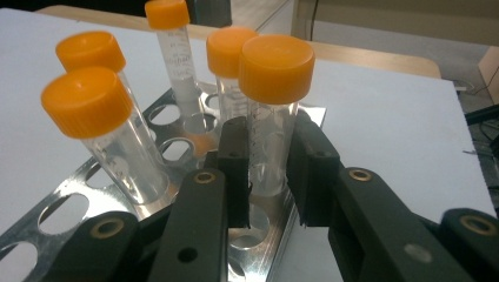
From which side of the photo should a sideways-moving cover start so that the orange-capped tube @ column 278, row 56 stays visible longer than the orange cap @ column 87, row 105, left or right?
left
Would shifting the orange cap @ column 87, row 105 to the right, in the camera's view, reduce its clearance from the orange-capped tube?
yes
